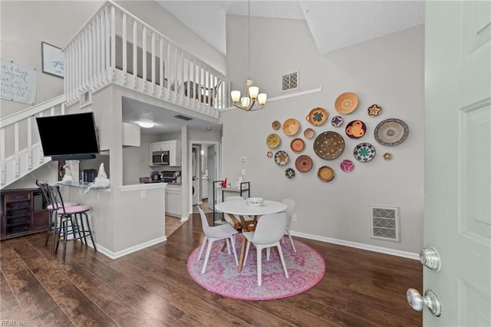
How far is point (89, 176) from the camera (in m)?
4.133
